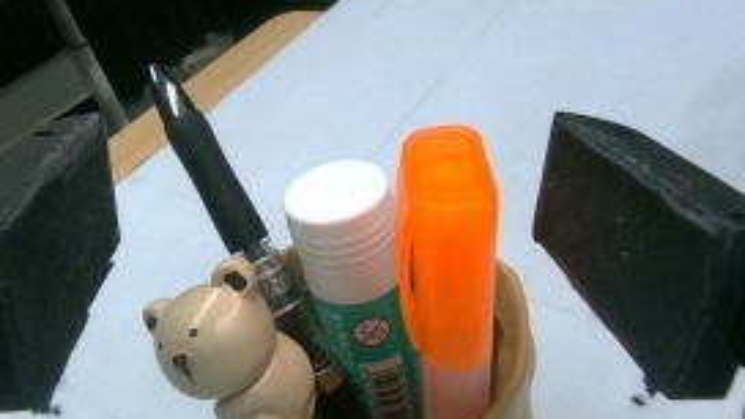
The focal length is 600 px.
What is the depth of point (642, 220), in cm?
8.3
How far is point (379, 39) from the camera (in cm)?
44.7
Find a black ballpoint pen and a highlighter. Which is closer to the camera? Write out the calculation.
Black ballpoint pen: at (193, 141), depth ≈ 15.5 cm
Highlighter: at (447, 187), depth ≈ 9.3 cm
Depths: 9.3 < 15.5
Answer: highlighter
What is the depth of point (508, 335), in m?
0.140
